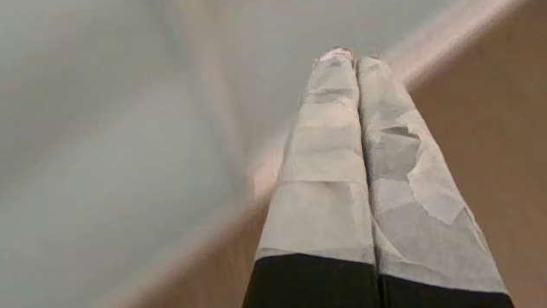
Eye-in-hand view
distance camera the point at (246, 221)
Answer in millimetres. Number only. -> 839
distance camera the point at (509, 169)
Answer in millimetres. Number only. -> 932
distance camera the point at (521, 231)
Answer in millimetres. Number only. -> 898
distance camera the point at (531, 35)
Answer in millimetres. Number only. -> 1011
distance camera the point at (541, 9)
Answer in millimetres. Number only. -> 1033
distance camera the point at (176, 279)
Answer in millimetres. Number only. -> 860
